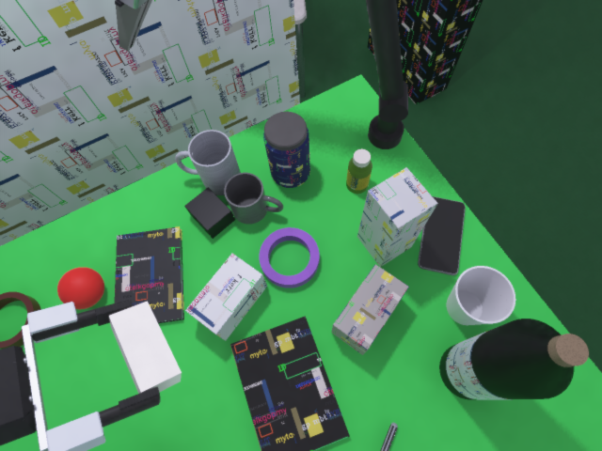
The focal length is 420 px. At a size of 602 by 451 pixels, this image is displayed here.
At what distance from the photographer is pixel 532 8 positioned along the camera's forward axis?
218.9 centimetres

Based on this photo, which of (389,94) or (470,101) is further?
(470,101)

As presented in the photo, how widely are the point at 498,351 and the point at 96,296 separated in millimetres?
625

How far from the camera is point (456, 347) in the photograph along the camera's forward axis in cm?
64.1

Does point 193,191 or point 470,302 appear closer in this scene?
point 470,302

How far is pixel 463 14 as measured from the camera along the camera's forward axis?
5.150ft

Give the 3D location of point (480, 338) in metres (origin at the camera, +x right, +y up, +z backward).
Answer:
(0.234, -0.148, -0.546)

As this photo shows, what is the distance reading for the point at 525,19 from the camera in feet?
7.10

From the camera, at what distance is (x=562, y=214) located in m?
1.74

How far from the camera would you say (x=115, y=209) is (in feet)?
2.72

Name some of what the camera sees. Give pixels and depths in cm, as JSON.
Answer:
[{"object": "box", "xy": [228, 297], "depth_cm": 67.5}, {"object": "mug", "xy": [208, 154], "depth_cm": 81.8}, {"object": "book", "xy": [288, 389], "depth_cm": 67.8}]

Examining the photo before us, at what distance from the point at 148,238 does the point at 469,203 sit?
1.41 m

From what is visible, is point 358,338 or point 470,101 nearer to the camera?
point 358,338

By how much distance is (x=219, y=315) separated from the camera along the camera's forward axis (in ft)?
2.18

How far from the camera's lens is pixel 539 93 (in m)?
1.98

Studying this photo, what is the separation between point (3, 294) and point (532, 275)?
1698mm

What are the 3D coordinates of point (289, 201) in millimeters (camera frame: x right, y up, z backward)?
(-23, 47, -822)

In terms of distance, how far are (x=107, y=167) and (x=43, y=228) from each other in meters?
0.50
